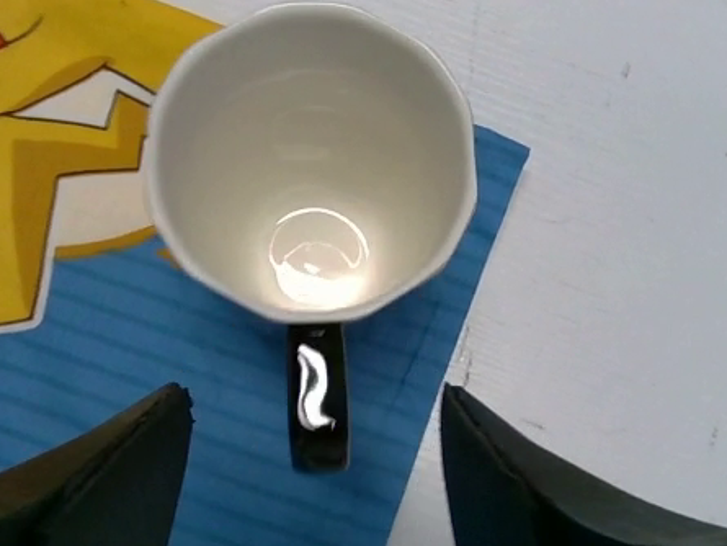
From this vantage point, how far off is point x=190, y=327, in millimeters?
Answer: 255 millimeters
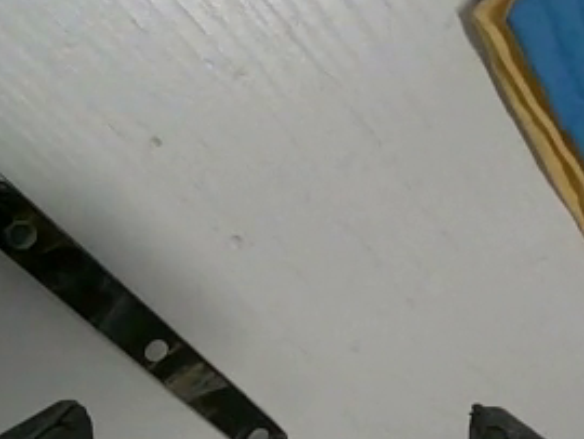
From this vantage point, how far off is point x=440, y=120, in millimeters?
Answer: 234 millimeters
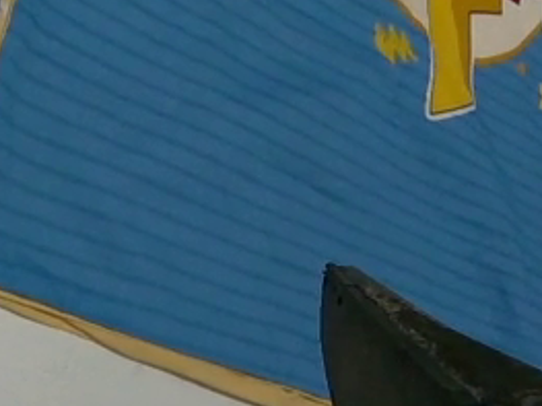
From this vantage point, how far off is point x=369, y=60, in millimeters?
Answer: 491 millimeters
